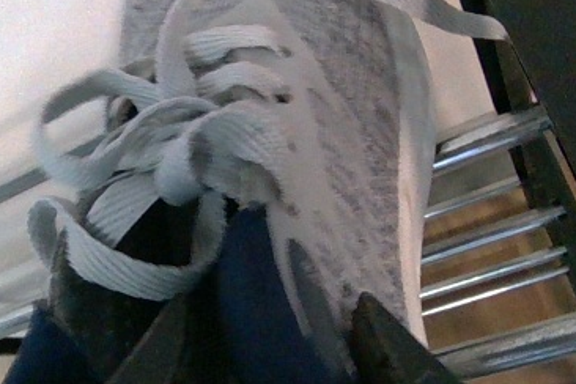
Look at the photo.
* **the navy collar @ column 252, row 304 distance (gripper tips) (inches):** 0.8
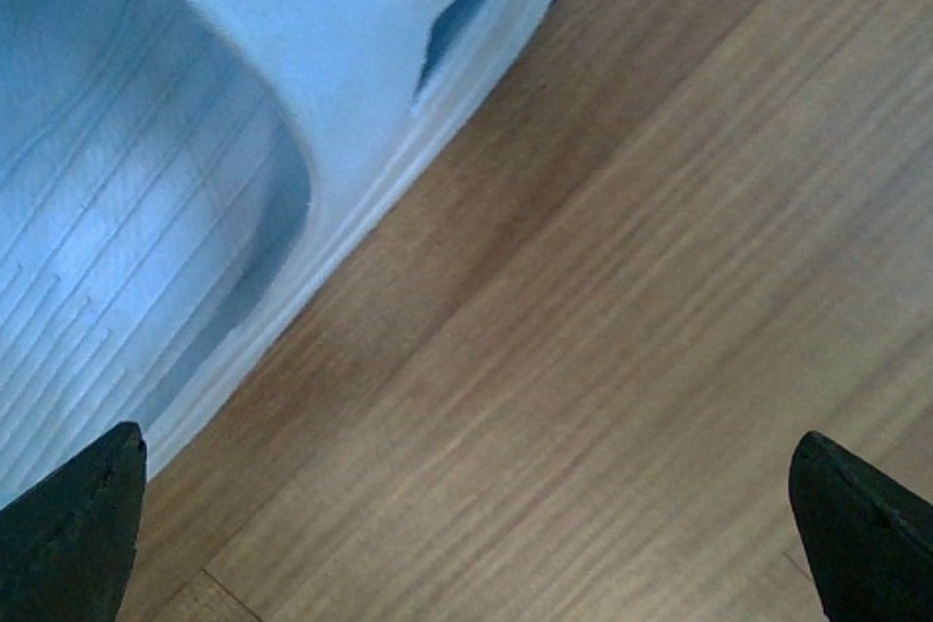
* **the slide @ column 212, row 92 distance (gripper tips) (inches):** 4.3
